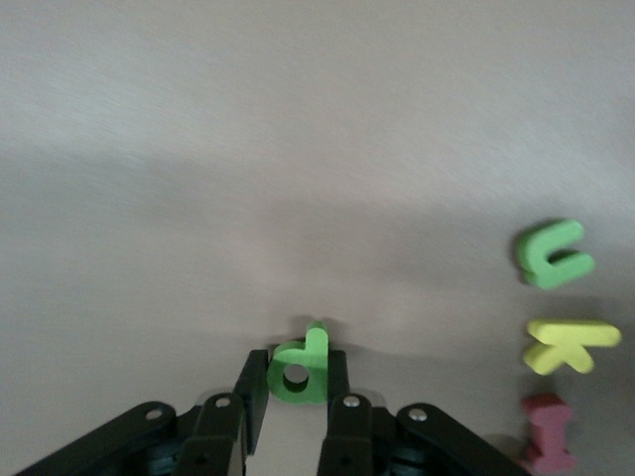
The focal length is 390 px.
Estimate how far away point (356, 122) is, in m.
0.150
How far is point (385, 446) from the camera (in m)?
0.107
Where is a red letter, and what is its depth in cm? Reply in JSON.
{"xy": [549, 446], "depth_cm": 16.4}
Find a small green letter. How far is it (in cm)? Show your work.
Pixel: (311, 350)
Endpoints: (270, 362), (328, 363)
Apparent size = √((328 - 270)² + (363 - 362)²) = 58 px
Physical size ≈ 2.3 cm
Distance = focal length · physical size / apparent size = 390 · 2.3 / 58 = 15.5 cm
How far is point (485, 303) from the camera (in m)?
0.162
